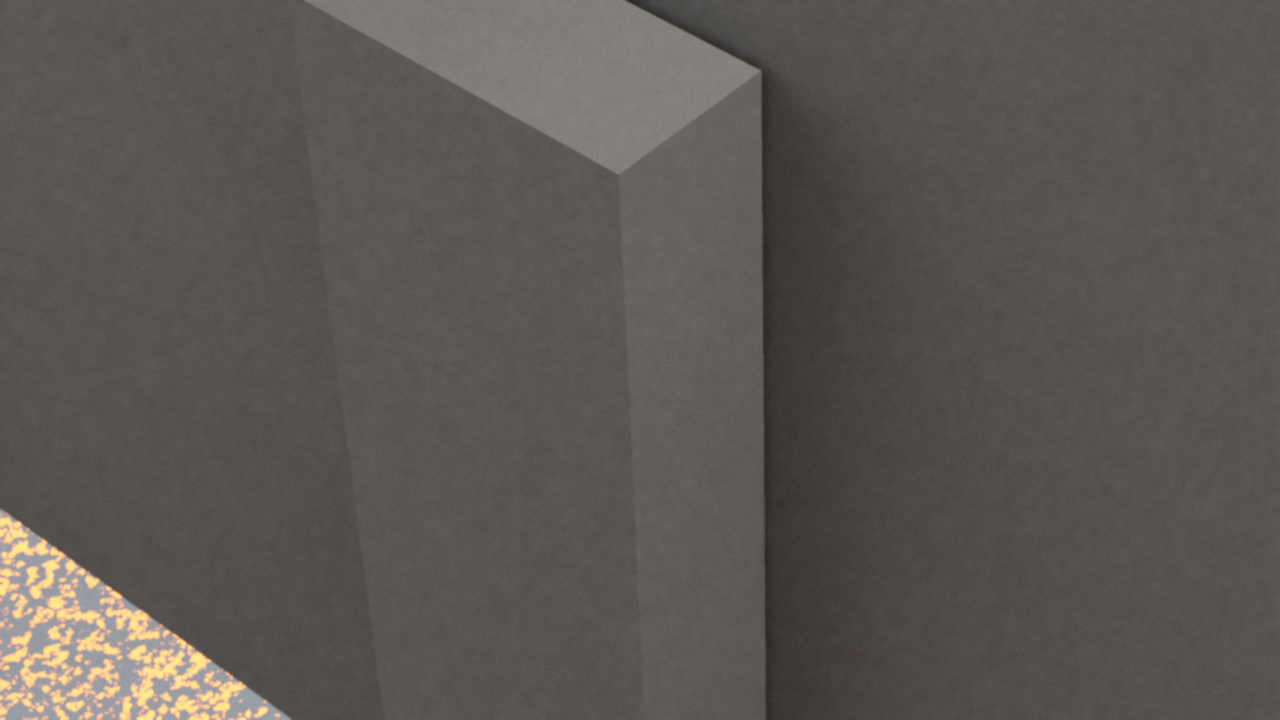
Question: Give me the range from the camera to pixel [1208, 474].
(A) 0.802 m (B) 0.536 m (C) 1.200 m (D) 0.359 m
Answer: (D) 0.359 m

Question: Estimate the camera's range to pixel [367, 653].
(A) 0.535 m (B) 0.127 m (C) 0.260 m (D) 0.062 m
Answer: (A) 0.535 m

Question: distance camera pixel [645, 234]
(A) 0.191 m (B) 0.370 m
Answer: (B) 0.370 m

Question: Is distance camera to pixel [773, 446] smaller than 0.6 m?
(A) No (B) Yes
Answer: (B) Yes

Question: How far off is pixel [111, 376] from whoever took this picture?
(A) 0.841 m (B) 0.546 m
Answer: (B) 0.546 m

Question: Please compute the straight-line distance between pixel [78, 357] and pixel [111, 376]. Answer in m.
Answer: 0.009 m.

